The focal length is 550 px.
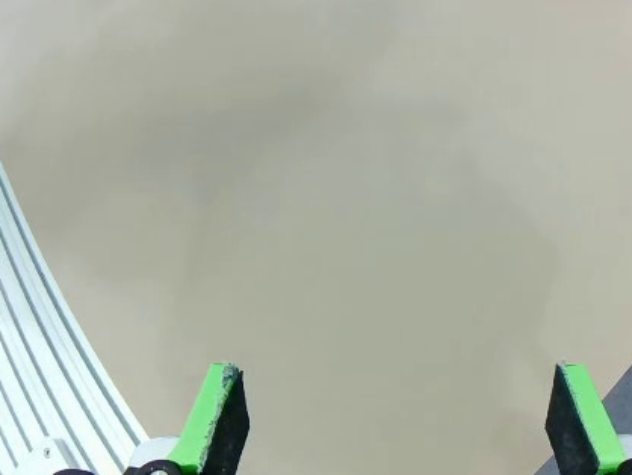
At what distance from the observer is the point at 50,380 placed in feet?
1.71

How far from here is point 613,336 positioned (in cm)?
26.7

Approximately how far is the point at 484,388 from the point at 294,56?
0.918ft

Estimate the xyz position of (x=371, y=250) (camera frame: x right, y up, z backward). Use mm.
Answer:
(33, -8, -327)

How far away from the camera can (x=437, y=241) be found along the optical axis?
318 millimetres

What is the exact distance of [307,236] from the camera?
0.34 m

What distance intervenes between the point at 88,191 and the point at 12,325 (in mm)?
270

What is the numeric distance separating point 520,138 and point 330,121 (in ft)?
0.43

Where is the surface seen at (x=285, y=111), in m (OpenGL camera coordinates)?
(-0.023, 0.091, -0.387)

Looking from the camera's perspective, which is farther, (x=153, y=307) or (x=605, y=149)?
(x=153, y=307)

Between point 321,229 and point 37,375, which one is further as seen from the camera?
point 37,375

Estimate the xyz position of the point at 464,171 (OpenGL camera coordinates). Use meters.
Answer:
(0.093, 0.042, -0.331)

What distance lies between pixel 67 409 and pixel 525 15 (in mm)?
554

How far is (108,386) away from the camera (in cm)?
49.8

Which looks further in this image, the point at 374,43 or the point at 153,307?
the point at 374,43

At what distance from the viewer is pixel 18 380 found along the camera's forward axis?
0.53 m

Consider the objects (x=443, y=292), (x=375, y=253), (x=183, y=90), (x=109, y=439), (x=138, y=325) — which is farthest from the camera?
(x=109, y=439)

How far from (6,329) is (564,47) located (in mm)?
634

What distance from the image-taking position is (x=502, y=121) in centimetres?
33.9

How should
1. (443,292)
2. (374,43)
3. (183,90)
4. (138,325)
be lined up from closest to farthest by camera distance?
(443,292)
(138,325)
(374,43)
(183,90)

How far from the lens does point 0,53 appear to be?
21.59 inches

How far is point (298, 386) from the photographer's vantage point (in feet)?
1.00

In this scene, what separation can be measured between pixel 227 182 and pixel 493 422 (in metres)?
0.23
